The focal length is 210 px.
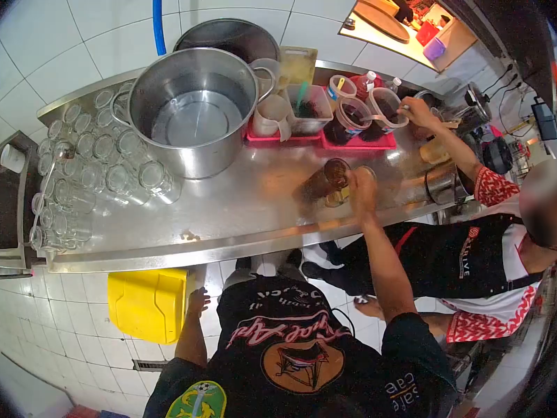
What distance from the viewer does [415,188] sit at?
822 millimetres

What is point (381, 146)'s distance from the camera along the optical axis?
790 mm

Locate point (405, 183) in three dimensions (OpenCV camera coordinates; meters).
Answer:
(0.556, -0.106, 0.815)

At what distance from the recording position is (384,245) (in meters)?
0.432

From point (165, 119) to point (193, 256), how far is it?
432 millimetres

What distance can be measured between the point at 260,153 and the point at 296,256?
0.881 metres

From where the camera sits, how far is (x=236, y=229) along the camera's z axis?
61.5cm

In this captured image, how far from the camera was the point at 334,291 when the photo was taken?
4.701 feet

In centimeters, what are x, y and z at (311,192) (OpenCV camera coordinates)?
(11.2, -5.6, 70.9)

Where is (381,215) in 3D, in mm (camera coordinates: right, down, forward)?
(413, 30, 785)

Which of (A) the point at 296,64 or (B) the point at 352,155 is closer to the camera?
(A) the point at 296,64

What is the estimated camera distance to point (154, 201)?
574 mm

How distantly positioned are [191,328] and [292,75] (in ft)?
2.871

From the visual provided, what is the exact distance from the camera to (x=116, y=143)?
0.432 metres

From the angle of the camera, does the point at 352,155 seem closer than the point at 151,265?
No

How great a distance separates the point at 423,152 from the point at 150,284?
4.558ft

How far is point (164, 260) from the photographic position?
554 millimetres

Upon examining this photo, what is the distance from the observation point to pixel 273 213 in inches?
41.17

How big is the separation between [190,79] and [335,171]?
500mm

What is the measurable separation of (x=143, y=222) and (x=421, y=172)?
45.05 inches
